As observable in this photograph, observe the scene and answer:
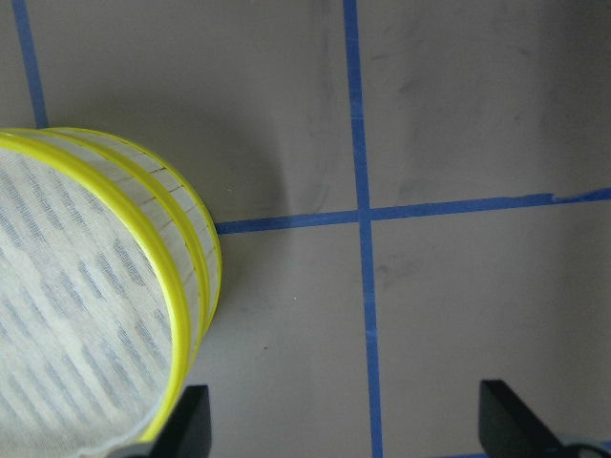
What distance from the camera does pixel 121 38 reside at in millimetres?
324

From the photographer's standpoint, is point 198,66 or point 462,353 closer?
point 198,66

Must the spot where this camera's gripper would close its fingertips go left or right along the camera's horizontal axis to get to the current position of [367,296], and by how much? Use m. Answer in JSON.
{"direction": "right", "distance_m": 0.036}

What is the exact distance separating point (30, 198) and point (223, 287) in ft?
0.519

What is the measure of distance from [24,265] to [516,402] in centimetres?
27.6

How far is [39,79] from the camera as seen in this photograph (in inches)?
12.96

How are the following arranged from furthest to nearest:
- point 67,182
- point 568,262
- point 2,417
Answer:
point 568,262, point 2,417, point 67,182

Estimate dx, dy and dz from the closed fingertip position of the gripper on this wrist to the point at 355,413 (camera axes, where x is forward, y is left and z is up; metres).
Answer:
(0.237, -0.029, -0.109)

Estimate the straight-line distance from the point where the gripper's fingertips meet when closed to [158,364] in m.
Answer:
0.163

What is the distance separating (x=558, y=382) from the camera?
392 millimetres

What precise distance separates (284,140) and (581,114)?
23.1 centimetres

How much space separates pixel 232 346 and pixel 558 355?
28.6 centimetres

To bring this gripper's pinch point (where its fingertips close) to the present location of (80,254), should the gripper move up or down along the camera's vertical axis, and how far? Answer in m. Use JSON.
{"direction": "up", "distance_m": 0.043}

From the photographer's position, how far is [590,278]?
14.59 inches

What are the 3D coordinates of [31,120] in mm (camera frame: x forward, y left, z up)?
(336, 214, 81)

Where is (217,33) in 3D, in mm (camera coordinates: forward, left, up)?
(324, 69, 141)

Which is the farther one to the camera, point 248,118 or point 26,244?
point 248,118

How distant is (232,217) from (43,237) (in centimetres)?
13.3

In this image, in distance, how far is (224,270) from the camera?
1.195 ft

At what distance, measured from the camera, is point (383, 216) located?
0.356 metres

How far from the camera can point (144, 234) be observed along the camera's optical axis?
23.3 centimetres

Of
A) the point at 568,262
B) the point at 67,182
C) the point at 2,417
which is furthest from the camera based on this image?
the point at 568,262

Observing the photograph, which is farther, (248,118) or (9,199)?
(248,118)

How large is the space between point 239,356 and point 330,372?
0.267 feet

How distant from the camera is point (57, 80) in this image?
0.329 m

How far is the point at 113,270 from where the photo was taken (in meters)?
0.270

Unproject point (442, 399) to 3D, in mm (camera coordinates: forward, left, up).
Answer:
(395, -118, -155)
